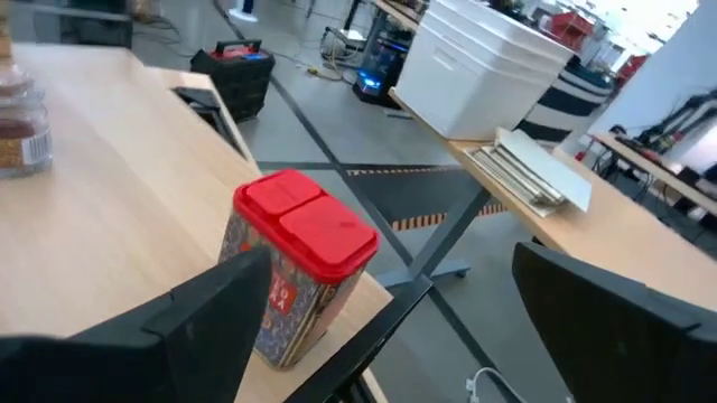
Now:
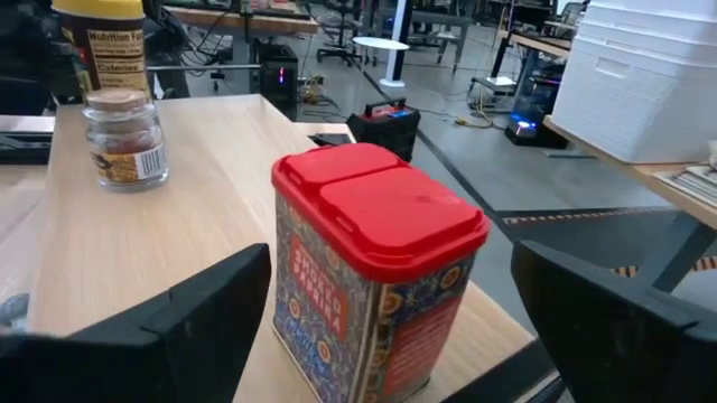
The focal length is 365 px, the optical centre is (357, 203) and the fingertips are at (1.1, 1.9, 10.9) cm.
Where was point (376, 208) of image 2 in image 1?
[318, 235]
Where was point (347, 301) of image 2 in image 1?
[296, 292]
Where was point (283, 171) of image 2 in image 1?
[245, 201]
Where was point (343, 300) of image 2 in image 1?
[291, 291]
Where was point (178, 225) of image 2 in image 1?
[87, 215]
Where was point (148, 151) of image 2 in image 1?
[36, 136]
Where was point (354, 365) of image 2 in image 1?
[295, 329]
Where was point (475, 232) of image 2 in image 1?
[374, 246]
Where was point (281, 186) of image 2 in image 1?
[244, 212]
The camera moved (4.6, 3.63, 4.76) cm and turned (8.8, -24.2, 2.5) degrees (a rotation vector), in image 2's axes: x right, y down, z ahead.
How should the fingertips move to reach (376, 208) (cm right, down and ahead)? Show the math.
In image 1: (318, 235)
Lens distortion: small
With the camera's turn undone = (318, 235) rotated by (-8.8, 24.2, -2.5) degrees = (481, 295)
Disparity in x = 481 - 376 = 105 px
Pixels from centre = 481 - 357 = 124 px
Depth = (focal length × move right - pixels from centre × move ahead) / disparity = (365 × 4.6 - 124 × 4.76) / 105 = (1679 - 590.24) / 105 = 1088.76 / 105 = 10.4 cm
Right of the camera = (x - centre x) × depth / focal length = (376 - 357) × 10.4 / 365 = 0.5 cm
Down from the camera = (y - centre y) × depth / focal length = (208 - 203) × 10.4 / 365 = 0.1 cm
Offset = (right, down, depth) - fingertips = (0.5, 0.1, 10.4) - (1.1, 1.9, 10.9) = (-0.6, -1.8, -0.5) cm
Between the fingers? maybe
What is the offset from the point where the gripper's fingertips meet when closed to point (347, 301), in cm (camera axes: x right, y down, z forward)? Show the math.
In image 1: (296, 292)
Lens distortion: small
With the camera's turn undone = (296, 292) rotated by (-8.8, 24.2, -2.5) degrees = (460, 357)
Disparity in x = 460 - 347 = 113 px
Pixels from centre = 460 - 357 = 103 px
Depth = (focal length × move right - pixels from centre × move ahead) / disparity = (365 × 4.6 - 103 × 4.76) / 113 = (1679 - 490.28) / 113 = 1188.72 / 113 = 10.5 cm
Right of the camera = (x - centre x) × depth / focal length = (347 - 357) × 10.5 / 365 = -0.3 cm
Down from the camera = (y - centre y) × depth / focal length = (301 - 203) × 10.5 / 365 = 2.8 cm
Offset = (right, down, depth) - fingertips = (-0.3, 2.8, 10.5) - (1.1, 1.9, 10.9) = (-1.4, 0.9, -0.4) cm
Between the fingers? yes
